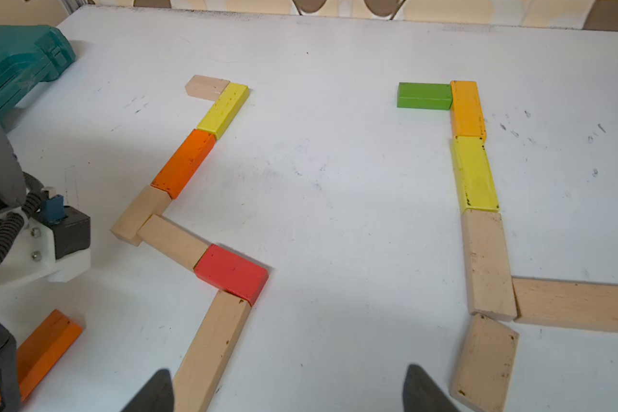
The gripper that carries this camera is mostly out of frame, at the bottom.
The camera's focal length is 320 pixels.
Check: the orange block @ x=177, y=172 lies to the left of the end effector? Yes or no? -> yes
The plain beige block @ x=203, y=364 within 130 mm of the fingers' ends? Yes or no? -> no
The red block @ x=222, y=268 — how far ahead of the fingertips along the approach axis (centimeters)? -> 18 cm
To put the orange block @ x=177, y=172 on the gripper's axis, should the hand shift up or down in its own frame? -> down
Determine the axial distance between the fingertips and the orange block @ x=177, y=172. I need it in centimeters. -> 29 cm
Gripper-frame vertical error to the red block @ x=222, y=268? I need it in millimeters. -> 93 mm down
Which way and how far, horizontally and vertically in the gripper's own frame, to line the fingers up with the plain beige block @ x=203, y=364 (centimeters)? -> 6 cm to the left; 13 cm down
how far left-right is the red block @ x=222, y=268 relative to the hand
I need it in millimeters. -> 52 mm to the left
